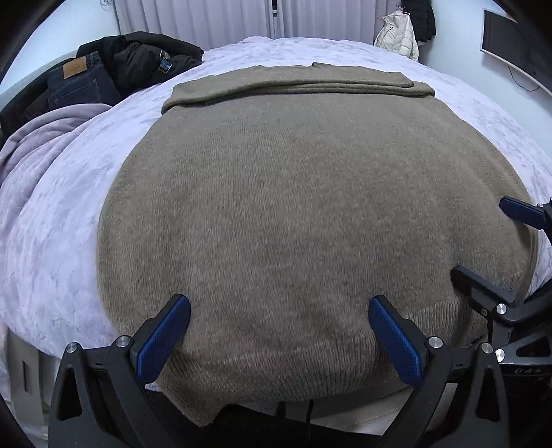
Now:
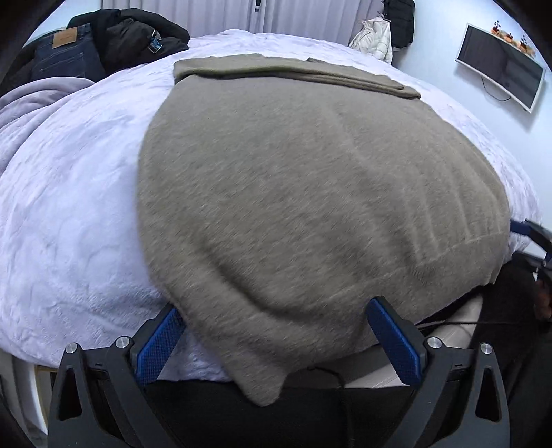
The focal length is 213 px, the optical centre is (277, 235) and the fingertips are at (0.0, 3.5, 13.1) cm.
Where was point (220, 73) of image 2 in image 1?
[202, 100]
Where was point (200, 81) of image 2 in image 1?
[182, 112]
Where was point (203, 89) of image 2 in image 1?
[184, 120]
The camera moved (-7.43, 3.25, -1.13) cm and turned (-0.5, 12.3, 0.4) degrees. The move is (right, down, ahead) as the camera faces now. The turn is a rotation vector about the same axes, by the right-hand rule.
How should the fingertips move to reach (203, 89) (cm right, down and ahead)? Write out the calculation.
Same point in image 1: (184, 120)
Lens distortion: too large to triangulate
Estimated depth ~ 16.5 cm
Right of the camera ~ -7.3 cm
Down from the camera ~ -14.5 cm
Offset = (right, down, depth) - fingertips = (-7.3, -14.5, 16.5) - (0.0, 3.5, 13.1) = (-7.3, -18.0, 3.4) cm
Between the fingers? no
